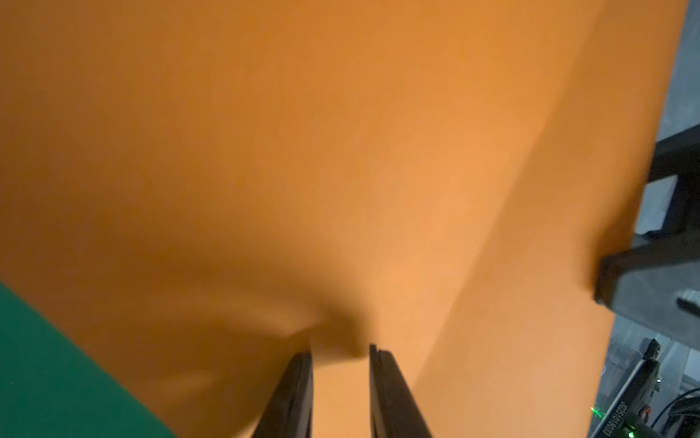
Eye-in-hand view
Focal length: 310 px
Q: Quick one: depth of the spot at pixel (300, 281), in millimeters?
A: 87mm.
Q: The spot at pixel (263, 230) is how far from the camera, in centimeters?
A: 7.7cm.
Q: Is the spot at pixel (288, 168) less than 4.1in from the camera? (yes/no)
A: Yes.
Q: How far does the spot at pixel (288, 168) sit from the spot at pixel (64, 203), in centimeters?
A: 4.5cm.
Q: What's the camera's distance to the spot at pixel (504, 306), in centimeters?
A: 12.5cm.
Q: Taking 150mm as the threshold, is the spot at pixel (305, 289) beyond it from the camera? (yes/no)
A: No.
